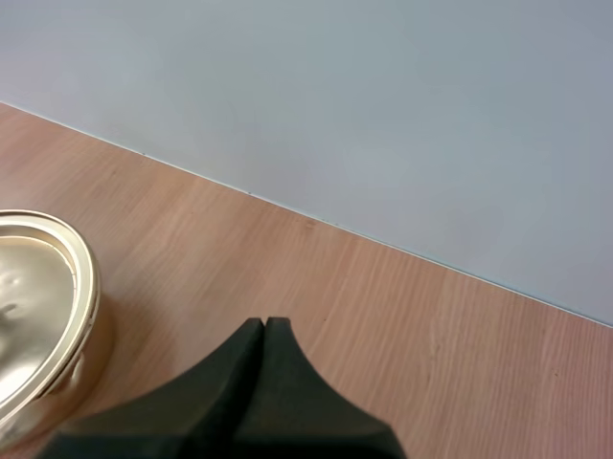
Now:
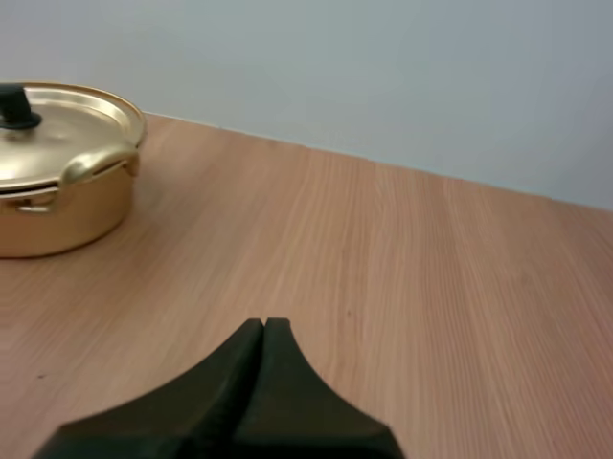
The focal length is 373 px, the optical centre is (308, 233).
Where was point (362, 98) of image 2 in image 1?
[428, 201]
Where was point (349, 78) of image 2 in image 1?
[407, 177]
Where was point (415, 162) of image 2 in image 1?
[508, 282]
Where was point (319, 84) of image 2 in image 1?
[364, 176]
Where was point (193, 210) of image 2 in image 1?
[175, 372]
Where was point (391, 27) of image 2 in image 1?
[479, 123]
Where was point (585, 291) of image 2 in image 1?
out of view
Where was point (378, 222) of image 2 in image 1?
[411, 418]
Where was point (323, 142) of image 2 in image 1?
[374, 234]
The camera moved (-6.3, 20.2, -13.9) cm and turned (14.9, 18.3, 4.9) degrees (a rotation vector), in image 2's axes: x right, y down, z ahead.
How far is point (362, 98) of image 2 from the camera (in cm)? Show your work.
Match in image 1: (428, 201)
Lens distortion: small
With the camera's turn undone = (428, 201) rotated by (-14.9, -18.3, -4.9) degrees = (306, 294)
Parallax in y = 294 - 98 = 196 px
Pixels from centre = 294 - 233 = 61 px
Depth = (focal length * move down - pixels from centre * move ahead) / parallax = (373 * 20.2 - 61 * (-13.9)) / 196 = (7534.6 - (-847.9)) / 196 = 8382.5 / 196 = 42.8 cm
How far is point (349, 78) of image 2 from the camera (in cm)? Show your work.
Match in image 1: (407, 177)
Lens distortion: small
With the camera's turn undone = (407, 177) rotated by (-14.9, -18.3, -4.9) degrees = (284, 273)
Parallax in y = 273 - 78 = 195 px
Pixels from centre = 273 - 233 = 40 px
Depth = (focal length * move down - pixels from centre * move ahead) / parallax = (373 * 20.2 - 40 * (-13.9)) / 195 = (7534.6 - (-556)) / 195 = 8090.6 / 195 = 41.5 cm
